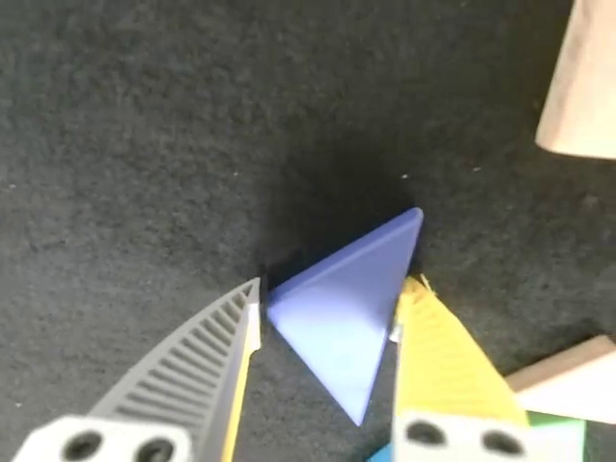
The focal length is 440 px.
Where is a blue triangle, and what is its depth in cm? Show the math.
Pixel: (332, 312)
Endpoints: (281, 284), (391, 317)
Span in the image = √((391 - 281)² + (317 - 284)²) = 115 px
Real span ≈ 2.9 cm
Distance = focal length · real span / span in the image = 440 · 2.9 / 115 = 11.1 cm
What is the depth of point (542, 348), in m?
0.119
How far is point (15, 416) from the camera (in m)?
0.144
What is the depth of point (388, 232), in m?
0.102
